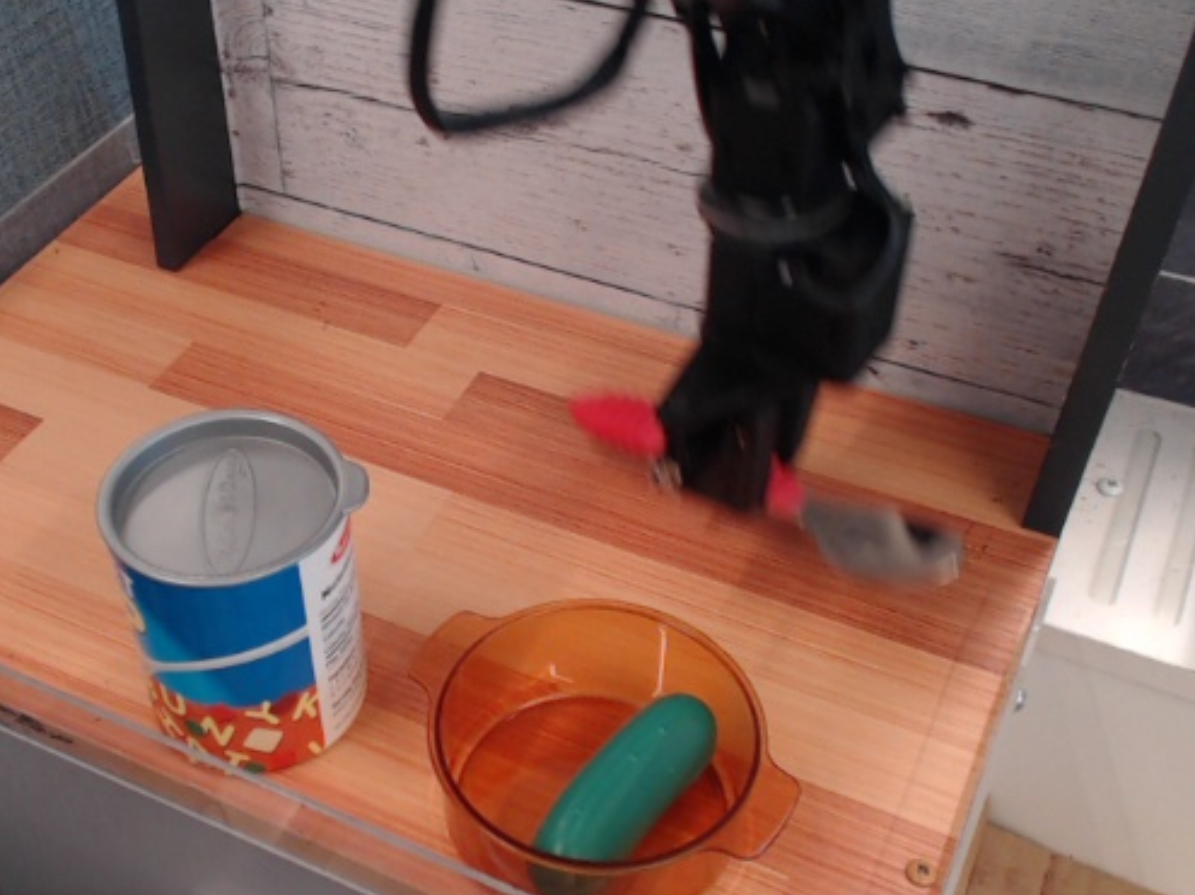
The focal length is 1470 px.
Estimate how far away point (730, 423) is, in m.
0.425
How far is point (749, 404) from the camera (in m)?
0.422
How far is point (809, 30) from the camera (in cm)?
38.1
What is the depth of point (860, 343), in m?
0.397
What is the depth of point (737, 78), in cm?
36.8
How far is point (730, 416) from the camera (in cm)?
42.3
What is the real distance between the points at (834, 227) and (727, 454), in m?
0.080
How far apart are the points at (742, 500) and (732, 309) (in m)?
0.065
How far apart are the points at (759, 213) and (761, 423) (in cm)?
6.4
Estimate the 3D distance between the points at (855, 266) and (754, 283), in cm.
3.2
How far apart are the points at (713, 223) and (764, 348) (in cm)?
4.4
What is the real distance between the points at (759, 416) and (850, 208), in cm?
6.4
